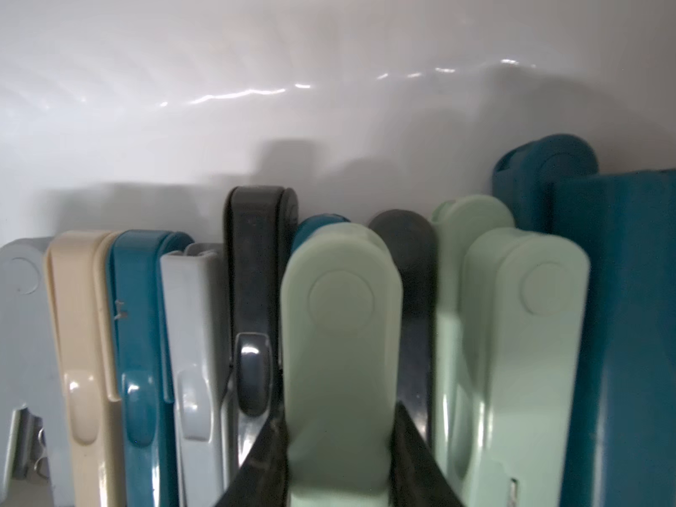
**Work out how far point (129, 394) is from point (453, 260). Report lengths in cm. A rough figure will do. Just the number.**
15

**For this image, determine the depth of point (84, 246). Report lengths in cm. A rough figure will do. Just the number.**
13

**From the camera's viewpoint, is point (576, 314) closer in than point (193, 152)? (Y/N)**
Y.

**Point (129, 394) is how far from the camera, in cm? A rough figure will do. Just the number.**
13

**What's the camera's distance to point (268, 137), in cm? A rough figure will do. Just the number.**
13

**Taking depth into account, what's the distance between point (474, 375) and point (576, 314), in cm? A rough figure will do. Just the number.**
4

